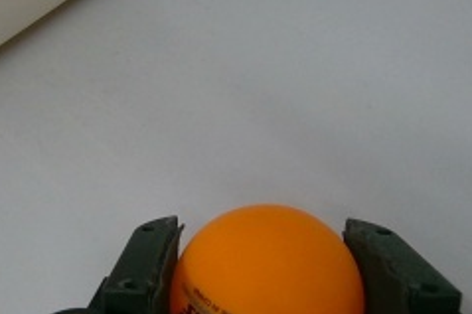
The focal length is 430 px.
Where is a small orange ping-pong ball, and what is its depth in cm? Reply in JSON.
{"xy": [265, 299], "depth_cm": 6.2}
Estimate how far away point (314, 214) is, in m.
0.125
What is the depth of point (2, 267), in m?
0.129
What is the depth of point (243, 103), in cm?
14.7
